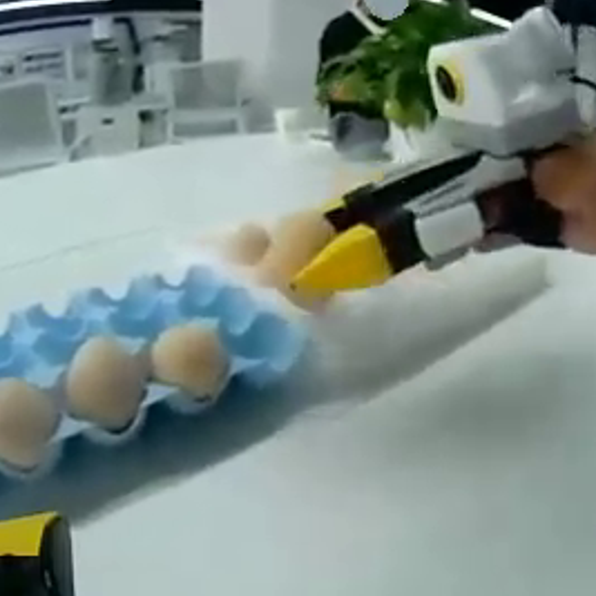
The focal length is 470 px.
The estimated width of the brown egg at 190,356 is 3.8cm.
Of the potted plant and the brown egg at 190,356, the one sitting further away is the potted plant.
